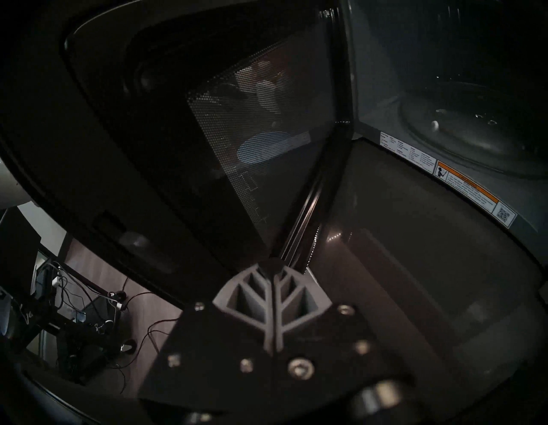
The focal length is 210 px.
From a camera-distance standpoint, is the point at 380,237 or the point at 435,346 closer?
the point at 435,346

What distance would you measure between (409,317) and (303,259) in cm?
13.9

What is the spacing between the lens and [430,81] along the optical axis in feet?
1.349

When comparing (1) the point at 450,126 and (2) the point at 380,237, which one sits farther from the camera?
(1) the point at 450,126

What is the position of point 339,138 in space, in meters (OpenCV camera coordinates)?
(0.132, -0.134, 0.397)

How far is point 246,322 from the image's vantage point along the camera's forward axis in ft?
0.231

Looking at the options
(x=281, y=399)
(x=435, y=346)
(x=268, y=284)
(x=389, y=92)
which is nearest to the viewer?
(x=281, y=399)

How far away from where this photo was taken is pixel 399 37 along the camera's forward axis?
12.69 inches

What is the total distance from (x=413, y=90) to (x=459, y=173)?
272 millimetres

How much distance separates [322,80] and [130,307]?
172.3 centimetres

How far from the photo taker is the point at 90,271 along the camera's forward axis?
172.2 cm

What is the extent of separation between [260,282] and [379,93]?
17.50 inches

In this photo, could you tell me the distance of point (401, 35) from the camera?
320 millimetres

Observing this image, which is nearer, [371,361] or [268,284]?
[371,361]

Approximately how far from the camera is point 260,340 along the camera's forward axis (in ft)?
0.205

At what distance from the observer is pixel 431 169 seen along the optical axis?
291mm

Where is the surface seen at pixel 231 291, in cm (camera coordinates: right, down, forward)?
(-1.7, 3.6, 8.7)

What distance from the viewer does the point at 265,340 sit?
0.063 meters

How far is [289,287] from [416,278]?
0.204 m

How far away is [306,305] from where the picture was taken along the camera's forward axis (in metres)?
0.087

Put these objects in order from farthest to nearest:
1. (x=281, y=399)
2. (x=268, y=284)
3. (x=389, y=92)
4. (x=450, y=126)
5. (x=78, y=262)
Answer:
(x=78, y=262) → (x=389, y=92) → (x=450, y=126) → (x=268, y=284) → (x=281, y=399)

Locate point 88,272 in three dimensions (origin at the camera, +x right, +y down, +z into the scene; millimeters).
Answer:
(-1767, 634, 1720)

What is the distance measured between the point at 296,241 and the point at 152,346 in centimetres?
133.1
